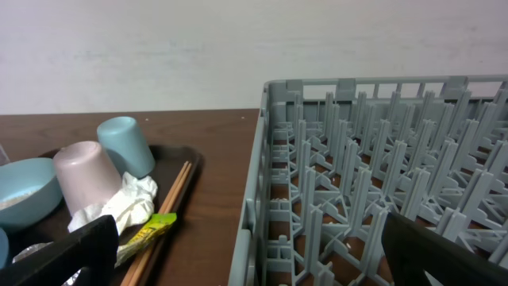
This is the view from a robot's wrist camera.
The separation between the fingertips and the black tray near (48, 230) measures 34.9 cm.
The light-blue bowl near (27, 175) sits 43.8 cm from the gripper's fingertips.
The approach depth from the fingertips to the pale pink cup near (87, 173) is about 19.1 cm.
The forward distance from the fingertips along the approach axis to the light-blue cup near (122, 140) is 26.4 cm.
From the hand's current position, the pale pink cup near (87, 173) is to the left.
In this image, the light-blue cup near (122, 140) sits on the gripper's left.
